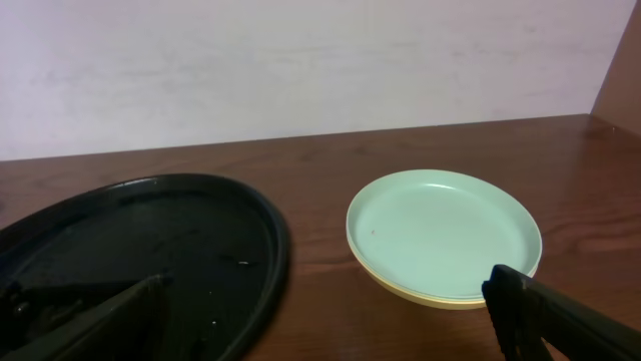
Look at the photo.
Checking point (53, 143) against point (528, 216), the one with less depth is point (528, 216).
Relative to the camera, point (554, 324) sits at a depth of 6.4 cm.
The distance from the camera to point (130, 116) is 58.5 cm.
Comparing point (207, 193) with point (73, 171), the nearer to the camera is point (207, 193).
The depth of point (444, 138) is 57.0 cm.
